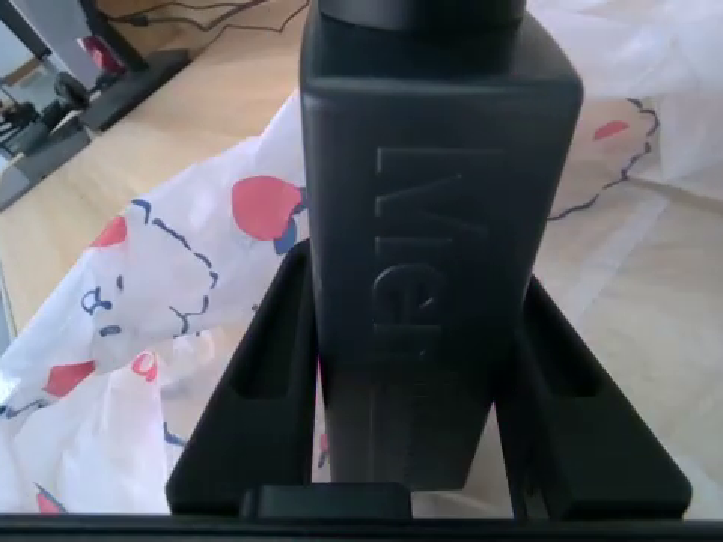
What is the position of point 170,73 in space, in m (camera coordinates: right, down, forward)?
(-0.275, -0.287, 0.713)

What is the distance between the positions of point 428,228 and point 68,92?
938 millimetres

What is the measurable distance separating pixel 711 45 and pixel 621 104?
3.1 cm

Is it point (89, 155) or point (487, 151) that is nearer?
point (487, 151)

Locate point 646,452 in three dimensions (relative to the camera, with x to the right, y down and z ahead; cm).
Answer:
(4.0, 2.5, 6.9)

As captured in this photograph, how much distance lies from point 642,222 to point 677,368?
0.185 feet

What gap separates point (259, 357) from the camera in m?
0.086

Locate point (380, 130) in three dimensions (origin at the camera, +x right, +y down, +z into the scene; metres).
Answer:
(0.002, -0.017, 0.059)

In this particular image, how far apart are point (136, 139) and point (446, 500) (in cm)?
56.5

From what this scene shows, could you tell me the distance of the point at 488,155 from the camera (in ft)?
0.200

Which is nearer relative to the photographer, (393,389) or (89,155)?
(393,389)

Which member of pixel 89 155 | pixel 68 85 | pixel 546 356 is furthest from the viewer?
pixel 68 85

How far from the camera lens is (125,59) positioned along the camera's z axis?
0.738 meters

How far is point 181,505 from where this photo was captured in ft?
0.205

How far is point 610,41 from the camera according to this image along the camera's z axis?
0.561ft

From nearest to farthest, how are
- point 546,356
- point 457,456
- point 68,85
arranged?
point 546,356, point 457,456, point 68,85

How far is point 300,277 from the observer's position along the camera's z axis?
0.347 feet

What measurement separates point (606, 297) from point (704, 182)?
51mm

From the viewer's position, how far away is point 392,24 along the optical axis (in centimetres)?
6.3

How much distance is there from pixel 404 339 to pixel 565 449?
29 mm

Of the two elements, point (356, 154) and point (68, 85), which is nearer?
point (356, 154)

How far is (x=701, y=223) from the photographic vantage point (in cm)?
15.3

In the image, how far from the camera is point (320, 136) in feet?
0.198
